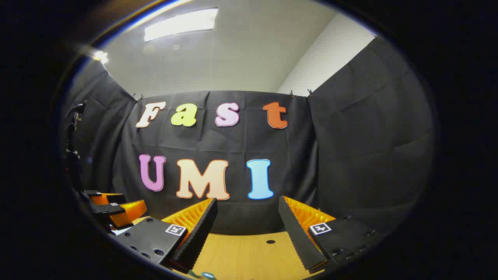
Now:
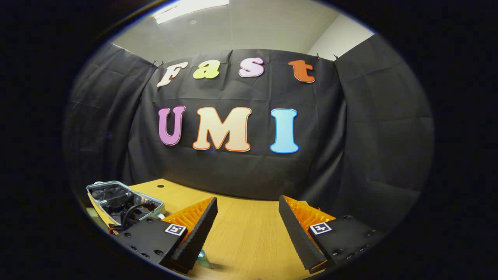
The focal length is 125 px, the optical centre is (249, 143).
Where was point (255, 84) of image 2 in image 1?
[231, 134]
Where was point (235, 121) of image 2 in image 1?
[214, 174]
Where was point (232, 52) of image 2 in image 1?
[209, 95]
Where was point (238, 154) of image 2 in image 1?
[219, 202]
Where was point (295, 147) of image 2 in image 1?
[271, 193]
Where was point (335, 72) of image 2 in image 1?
[308, 110]
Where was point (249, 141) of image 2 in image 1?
[228, 191]
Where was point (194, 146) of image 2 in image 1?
[178, 194]
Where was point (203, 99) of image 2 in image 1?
[181, 150]
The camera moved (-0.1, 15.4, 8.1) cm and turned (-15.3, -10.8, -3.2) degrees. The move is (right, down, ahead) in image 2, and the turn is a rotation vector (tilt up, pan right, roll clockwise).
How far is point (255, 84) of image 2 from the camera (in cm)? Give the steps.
In image 1: (231, 134)
Lens distortion: too large to triangulate
Depth ≈ 80.5 cm
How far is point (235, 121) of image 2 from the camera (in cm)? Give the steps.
In image 1: (214, 174)
Lens distortion: too large to triangulate
Depth ≈ 78.4 cm
